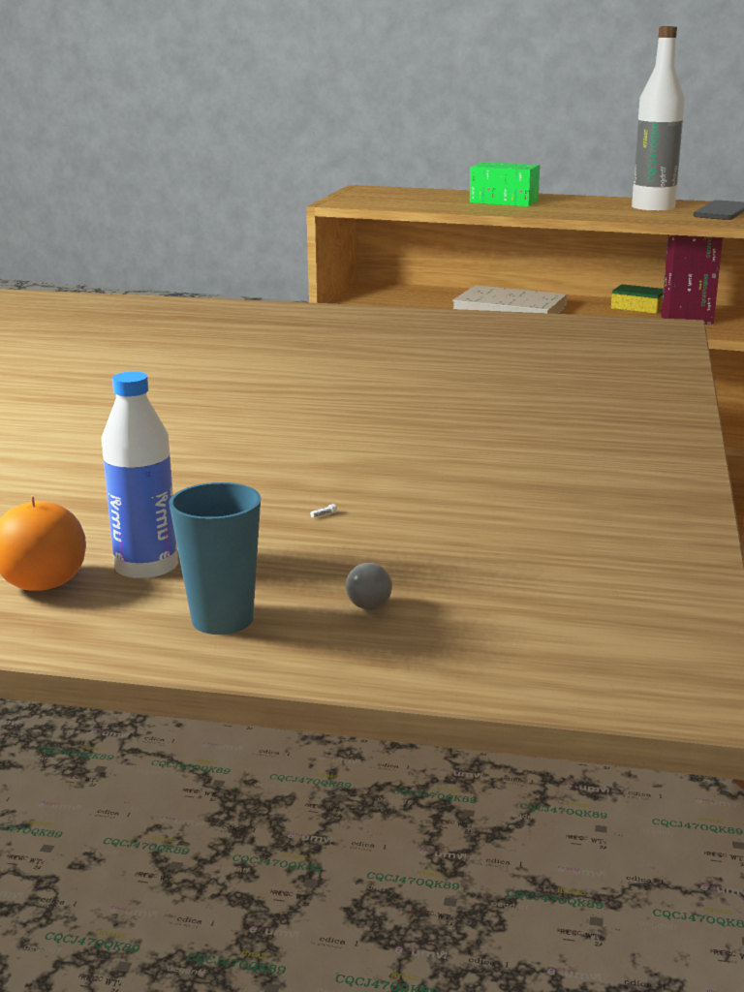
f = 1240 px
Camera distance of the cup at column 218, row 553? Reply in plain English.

The scene depth at the cup at column 218, row 553 is 0.987 m.

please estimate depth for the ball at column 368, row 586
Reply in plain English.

The depth of the ball at column 368, row 586 is 1.039 m.

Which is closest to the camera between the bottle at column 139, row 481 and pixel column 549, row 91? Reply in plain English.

Between the bottle at column 139, row 481 and pixel column 549, row 91, the one closer to the camera is the bottle at column 139, row 481.

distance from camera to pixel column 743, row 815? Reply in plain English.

From where the picture was taken, pixel column 743, row 815 is about 1.868 m away.

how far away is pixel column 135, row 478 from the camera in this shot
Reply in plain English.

The picture puts pixel column 135, row 478 at a depth of 1.081 m.

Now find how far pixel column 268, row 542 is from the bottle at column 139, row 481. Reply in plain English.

A string stretched from the bottle at column 139, row 481 to pixel column 268, row 542 would measure 0.157 m.

